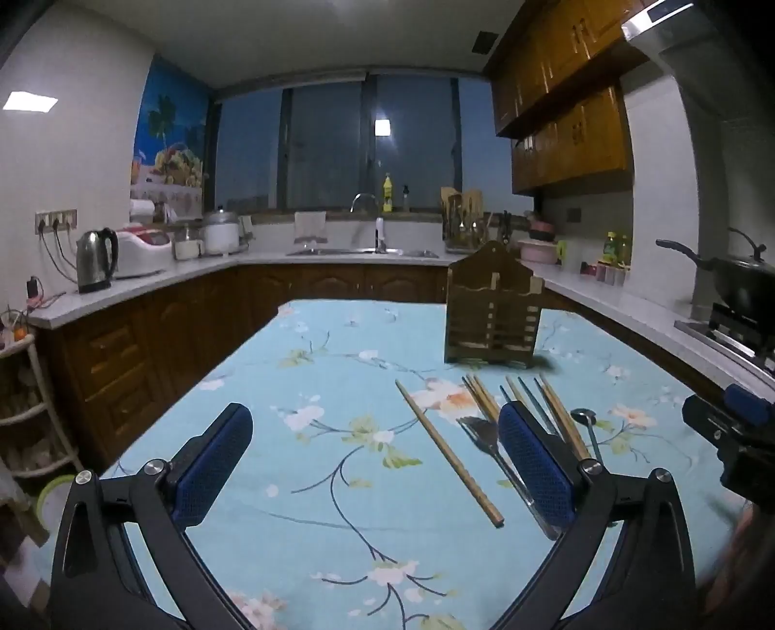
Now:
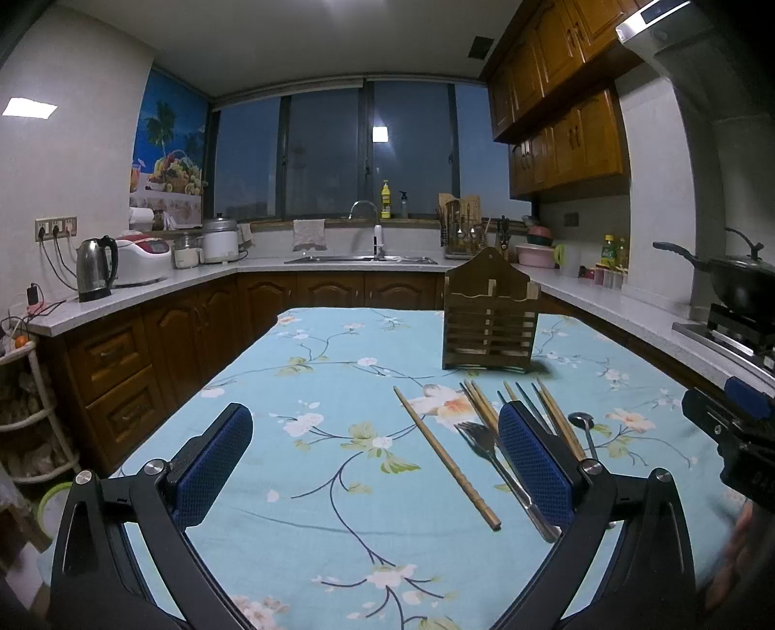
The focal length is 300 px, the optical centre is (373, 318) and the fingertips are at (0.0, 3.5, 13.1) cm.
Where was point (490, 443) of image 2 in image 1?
[493, 438]
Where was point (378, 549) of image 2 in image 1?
[379, 545]
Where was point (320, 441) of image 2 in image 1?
[321, 435]
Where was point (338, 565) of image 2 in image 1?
[339, 562]
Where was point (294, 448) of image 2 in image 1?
[295, 441]
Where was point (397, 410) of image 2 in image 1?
[399, 404]
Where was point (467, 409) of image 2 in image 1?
[469, 403]
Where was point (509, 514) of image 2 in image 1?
[512, 510]
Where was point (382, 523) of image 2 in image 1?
[383, 518]
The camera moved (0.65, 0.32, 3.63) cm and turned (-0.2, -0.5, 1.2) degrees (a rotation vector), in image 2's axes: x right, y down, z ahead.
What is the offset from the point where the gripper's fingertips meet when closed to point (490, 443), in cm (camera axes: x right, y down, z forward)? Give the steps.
In image 1: (493, 438)
Lens distortion: too large to triangulate
Estimated depth ≈ 25.7 cm
Right of the camera ≈ 11.4 cm
Down from the camera ≈ 12.2 cm
Offset = (right, down, depth) − fingertips = (11.4, 12.2, 25.7) − (0.0, 3.5, 13.1) = (11.4, 8.7, 12.6) cm
If I closed now, would that point be between the fingertips? no
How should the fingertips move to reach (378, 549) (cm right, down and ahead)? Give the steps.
In image 1: (379, 545)
Lens distortion: too large to triangulate
Estimated depth ≈ 15.3 cm
Right of the camera ≈ 0.3 cm
Down from the camera ≈ 15.1 cm
Offset = (right, down, depth) − fingertips = (0.3, 15.1, 15.3) − (0.0, 3.5, 13.1) = (0.3, 11.6, 2.2) cm
If I closed now, would that point be between the fingertips? no
